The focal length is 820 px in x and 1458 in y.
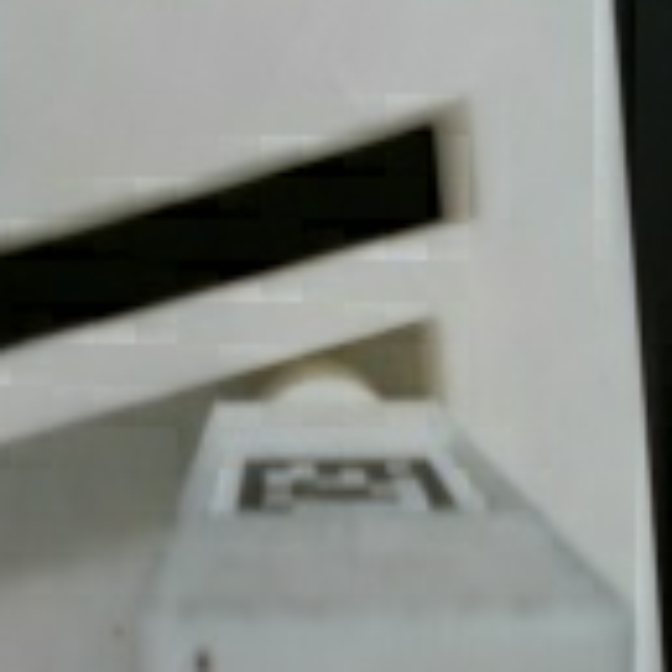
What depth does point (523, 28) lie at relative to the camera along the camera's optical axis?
11.2 centimetres

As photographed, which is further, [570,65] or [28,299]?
[28,299]

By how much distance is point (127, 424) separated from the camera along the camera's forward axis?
13.7 cm

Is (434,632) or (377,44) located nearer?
(434,632)

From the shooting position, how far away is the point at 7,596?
13.6cm

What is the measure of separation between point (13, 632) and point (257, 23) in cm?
7.3

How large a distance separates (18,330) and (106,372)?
0.034 meters

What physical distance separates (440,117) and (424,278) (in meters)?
0.013

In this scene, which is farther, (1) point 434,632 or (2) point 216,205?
(2) point 216,205

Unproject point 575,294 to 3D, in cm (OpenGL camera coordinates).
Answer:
(3.2, 0.3, -11.3)

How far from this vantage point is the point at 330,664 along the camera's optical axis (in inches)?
1.95

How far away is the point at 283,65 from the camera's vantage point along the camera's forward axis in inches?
4.35

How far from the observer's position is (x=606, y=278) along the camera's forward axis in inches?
4.45

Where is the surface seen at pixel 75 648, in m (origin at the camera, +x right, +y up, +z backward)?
(-0.044, -0.030, -0.137)

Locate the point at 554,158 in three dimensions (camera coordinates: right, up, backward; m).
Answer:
(0.029, 0.013, -0.112)

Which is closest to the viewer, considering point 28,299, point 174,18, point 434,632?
point 434,632

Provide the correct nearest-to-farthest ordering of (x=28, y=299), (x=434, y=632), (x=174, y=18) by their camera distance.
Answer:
(x=434, y=632)
(x=174, y=18)
(x=28, y=299)

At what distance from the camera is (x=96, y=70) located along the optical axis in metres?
0.109

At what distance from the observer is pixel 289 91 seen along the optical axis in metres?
0.111

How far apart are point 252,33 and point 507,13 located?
0.034m

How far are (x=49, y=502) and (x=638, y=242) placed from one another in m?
0.103

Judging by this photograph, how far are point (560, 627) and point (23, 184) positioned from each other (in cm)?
8.3

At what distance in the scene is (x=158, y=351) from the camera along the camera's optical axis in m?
0.111
